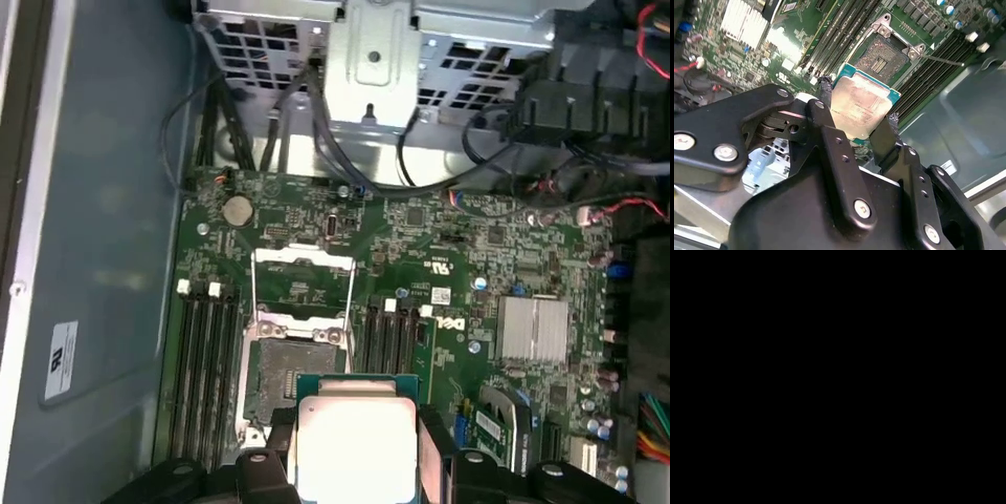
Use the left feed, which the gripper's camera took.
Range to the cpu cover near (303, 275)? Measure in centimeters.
28.7 cm
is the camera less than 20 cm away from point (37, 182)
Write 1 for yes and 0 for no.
1
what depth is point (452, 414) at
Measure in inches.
11.1 in
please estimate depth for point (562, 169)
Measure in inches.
11.1 in
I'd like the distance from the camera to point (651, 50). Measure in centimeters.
21.8 cm
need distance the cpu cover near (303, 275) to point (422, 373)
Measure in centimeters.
10.5 cm
